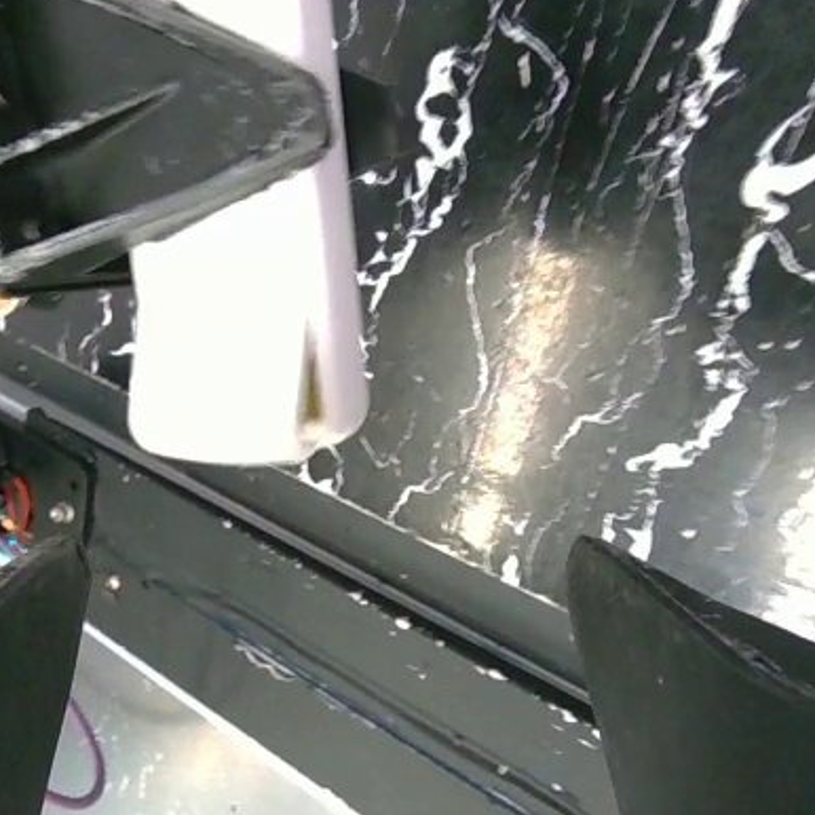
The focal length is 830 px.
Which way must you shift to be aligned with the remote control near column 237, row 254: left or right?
Left.
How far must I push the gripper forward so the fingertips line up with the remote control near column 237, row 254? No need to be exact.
Approximately 5 cm.
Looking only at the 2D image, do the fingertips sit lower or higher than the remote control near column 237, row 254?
Lower.
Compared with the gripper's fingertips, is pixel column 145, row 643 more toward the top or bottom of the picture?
Bottom.
